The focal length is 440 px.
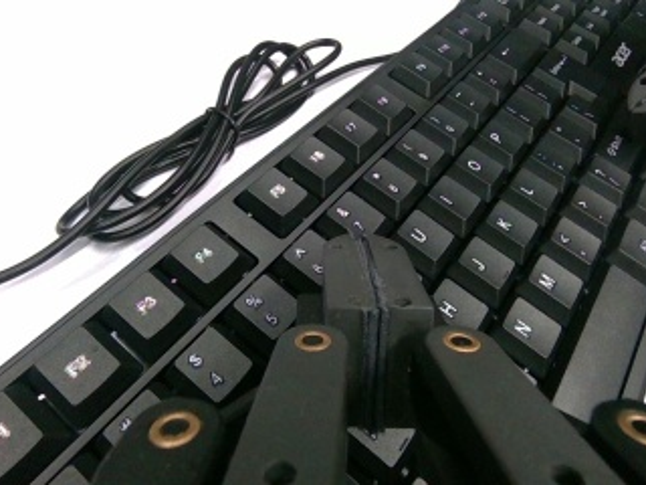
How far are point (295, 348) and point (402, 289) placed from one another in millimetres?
25

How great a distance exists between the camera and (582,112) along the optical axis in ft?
0.574

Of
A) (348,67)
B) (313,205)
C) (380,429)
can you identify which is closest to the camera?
(380,429)

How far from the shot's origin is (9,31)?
0.608 feet

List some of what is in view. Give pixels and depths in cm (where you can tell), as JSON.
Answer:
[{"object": "coiled cable", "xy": [198, 142]}, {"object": "letter keys", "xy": [459, 209], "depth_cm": 13.7}]

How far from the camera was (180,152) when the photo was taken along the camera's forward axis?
0.155 metres

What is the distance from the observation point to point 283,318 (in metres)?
0.109

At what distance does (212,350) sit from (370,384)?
0.135ft

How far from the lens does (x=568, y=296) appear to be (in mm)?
127

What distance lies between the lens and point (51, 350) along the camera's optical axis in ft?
0.318

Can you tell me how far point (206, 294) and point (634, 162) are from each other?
172mm

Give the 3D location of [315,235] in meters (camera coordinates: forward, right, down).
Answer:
(0.123, -0.002, -0.002)

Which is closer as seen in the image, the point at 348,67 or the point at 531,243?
the point at 531,243

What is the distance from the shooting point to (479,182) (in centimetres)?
14.5

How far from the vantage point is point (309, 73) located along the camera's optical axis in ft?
0.570

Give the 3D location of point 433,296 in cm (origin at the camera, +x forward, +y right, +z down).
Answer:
(12.1, 3.0, 1.5)

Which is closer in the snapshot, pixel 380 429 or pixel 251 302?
pixel 380 429

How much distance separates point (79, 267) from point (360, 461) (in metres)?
0.099
